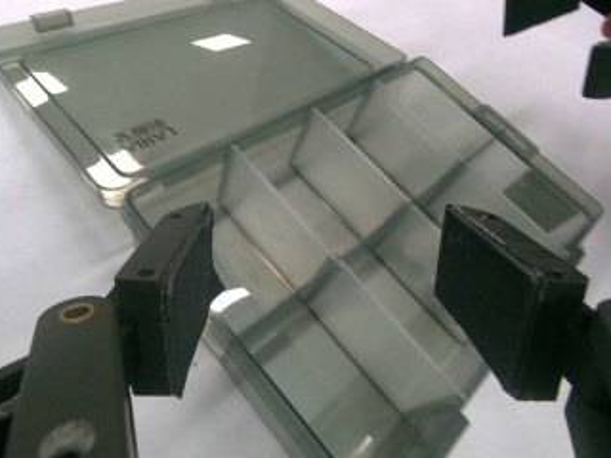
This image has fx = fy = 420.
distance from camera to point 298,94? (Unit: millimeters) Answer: 265 mm.
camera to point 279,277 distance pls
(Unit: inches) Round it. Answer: 7 in.
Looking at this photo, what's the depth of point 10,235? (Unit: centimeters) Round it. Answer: 16 cm.
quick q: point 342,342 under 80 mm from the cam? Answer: No.
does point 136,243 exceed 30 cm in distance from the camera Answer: No.
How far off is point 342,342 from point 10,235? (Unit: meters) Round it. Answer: 0.15 m.
